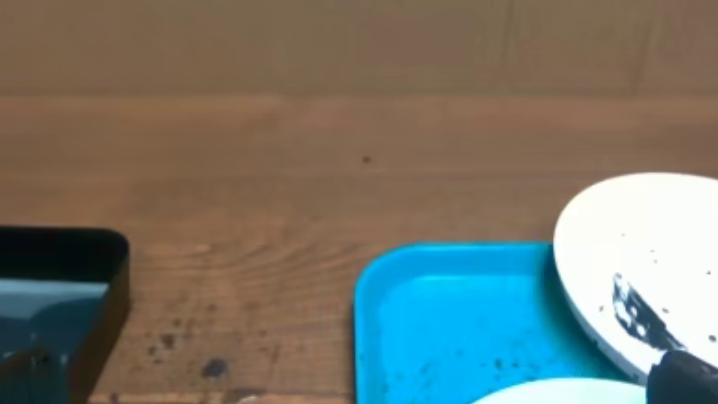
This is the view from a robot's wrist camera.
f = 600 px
farther target (the point at (x=644, y=138), the point at (x=47, y=252)): The point at (x=644, y=138).
farther target (the point at (x=4, y=321), the point at (x=130, y=215)): The point at (x=130, y=215).
farther target (the point at (x=23, y=375), the point at (x=41, y=204)): The point at (x=41, y=204).
